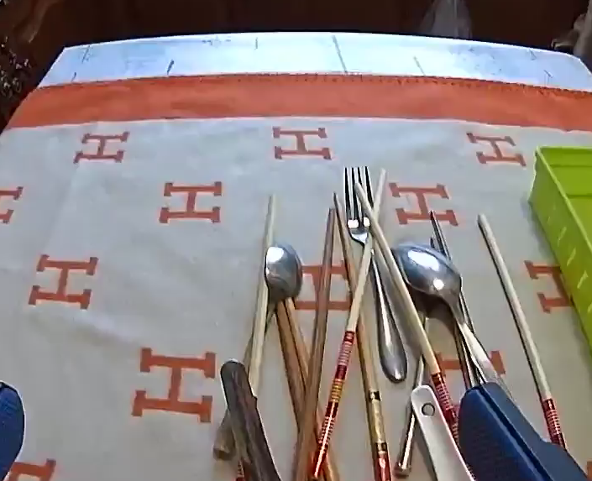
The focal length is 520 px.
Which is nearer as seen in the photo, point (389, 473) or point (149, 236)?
point (389, 473)

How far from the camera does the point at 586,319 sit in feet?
1.002

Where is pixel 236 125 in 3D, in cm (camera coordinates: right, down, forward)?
(-5.2, -10.2, 44.9)

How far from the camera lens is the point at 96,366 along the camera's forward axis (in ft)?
0.952

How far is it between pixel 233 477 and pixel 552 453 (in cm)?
20.3

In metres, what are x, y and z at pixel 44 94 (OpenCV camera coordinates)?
(-0.268, -0.160, 0.493)

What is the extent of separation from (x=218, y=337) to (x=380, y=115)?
0.862ft

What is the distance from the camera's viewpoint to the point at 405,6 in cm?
99.8

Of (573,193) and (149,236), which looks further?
(573,193)

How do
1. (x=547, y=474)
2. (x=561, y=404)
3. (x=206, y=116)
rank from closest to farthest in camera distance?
1. (x=547, y=474)
2. (x=561, y=404)
3. (x=206, y=116)

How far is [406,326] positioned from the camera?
1.030 feet

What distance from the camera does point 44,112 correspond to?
1.544 feet

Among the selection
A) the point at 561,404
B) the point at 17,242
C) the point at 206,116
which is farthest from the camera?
the point at 206,116

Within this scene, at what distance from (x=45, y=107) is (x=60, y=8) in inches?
18.36

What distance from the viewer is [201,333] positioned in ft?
1.014

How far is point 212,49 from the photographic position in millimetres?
556

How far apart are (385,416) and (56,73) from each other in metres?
0.511

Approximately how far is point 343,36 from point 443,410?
17.86 inches

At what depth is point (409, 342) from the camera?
305 mm

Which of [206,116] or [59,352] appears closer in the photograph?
[59,352]

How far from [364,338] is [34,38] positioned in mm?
736

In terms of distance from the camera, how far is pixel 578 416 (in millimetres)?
269

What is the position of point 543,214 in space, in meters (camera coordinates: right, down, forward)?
(0.192, -0.020, 0.366)
